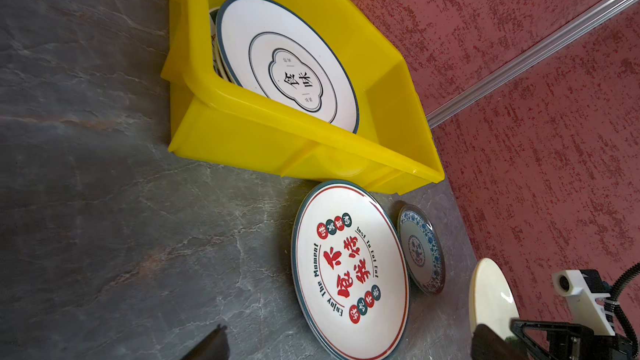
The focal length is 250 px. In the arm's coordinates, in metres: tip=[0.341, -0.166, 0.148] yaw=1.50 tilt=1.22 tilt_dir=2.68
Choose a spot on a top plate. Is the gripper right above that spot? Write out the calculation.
Top plate: at (291, 63)
Going straight down, the gripper lands at: (206, 359)
Gap right in the image ≈ -0.006 m (as if seen from straight overhead; perspective puts the point's pixel right of the landing spot)
Gap up in the image ≈ 0.282 m
Image right, in the arm's axes = (cos(yaw), sin(yaw)) = (cos(1.50), sin(1.50)) = (0.071, 0.997)
Image up, in the arm's axes = (-sin(yaw), cos(yaw)) = (-0.997, 0.071)
Move = gap right × image right + gap up × image up = -0.006 × (0.071, 0.997) + 0.282 × (-0.997, 0.071) = (-0.282, 0.014) m
New position = tip + move = (0.341, -0.166) + (-0.282, 0.014) = (0.059, -0.152) m
Distance to move = √((-0.282)² + 0.014²) = 0.282 m
Lined up (within 0.02 m)? 0.282 ≥ 0.02, so no
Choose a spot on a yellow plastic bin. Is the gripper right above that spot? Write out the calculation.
Yellow plastic bin: at (267, 132)
Going straight down, the gripper lands at: (206, 359)
Gap right in the image ≈ -0.024 m (as if seen from straight overhead; perspective puts the point's pixel right of the landing spot)
Gap up in the image ≈ 0.137 m
Image right, in the arm's axes = (cos(yaw), sin(yaw)) = (cos(1.50), sin(1.50)) = (0.071, 0.997)
Image up, in the arm's axes = (-sin(yaw), cos(yaw)) = (-0.997, 0.071)
Move = gap right × image right + gap up × image up = -0.024 × (0.071, 0.997) + 0.137 × (-0.997, 0.071) = (-0.138, -0.014) m
New position = tip + move = (0.341, -0.166) + (-0.138, -0.014) = (0.203, -0.180) m
Distance to move = √((-0.138)² + (-0.014)²) = 0.139 m
Lined up (within 0.02 m)? 0.139 ≥ 0.02, so no
